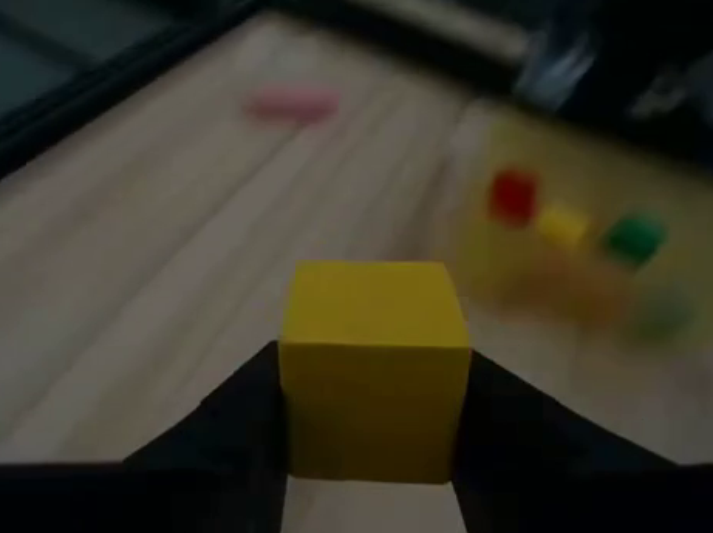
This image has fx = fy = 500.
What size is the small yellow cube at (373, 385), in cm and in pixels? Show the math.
Physical span ≈ 4.1 cm
Edge pixels: (372, 479), (376, 262)
Span in pixels = √((376 − 372)² + (479 − 262)²) = 217 px
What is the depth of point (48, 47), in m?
1.92
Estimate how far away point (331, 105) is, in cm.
45.0
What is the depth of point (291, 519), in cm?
23.5
